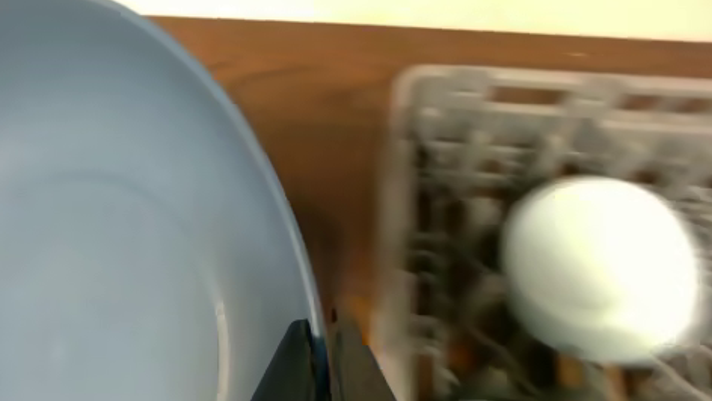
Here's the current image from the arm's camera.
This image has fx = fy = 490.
Q1. the depth at the surface at <566, 41>? A rough figure will do.
A1. Depth: 527 millimetres.

Q2. How far away does the surface at <91, 395> sit from the point where this was shot? A rough figure will do.
A2. Its depth is about 134 millimetres.

Q3. What's the depth of the surface at <667, 273> in this frame? A rough figure will do.
A3. Roughly 282 millimetres from the viewpoint.

Q4. Which sits closer to the camera, the surface at <394, 347> or the surface at <52, 229>, in this frame?
A4. The surface at <52, 229>, by the look of it.

Q5. What is the distance between the surface at <566, 41> and the surface at <394, 347>, measured point to point? A rough figure will do.
A5. Roughly 388 millimetres.

Q6. Distance from the surface at <52, 229> to the surface at <397, 115>? A rough figure will do.
A6. Somewhere around 258 millimetres.

Q7. What's the as-the-crow-flies distance from the surface at <91, 395> to the surface at <667, 273>? A rough figure will do.
A7. Somewhere around 285 millimetres.

Q8. What is the distance between the camera and the surface at <658, 379>? A rough figure will do.
A8. It's about 352 millimetres away.

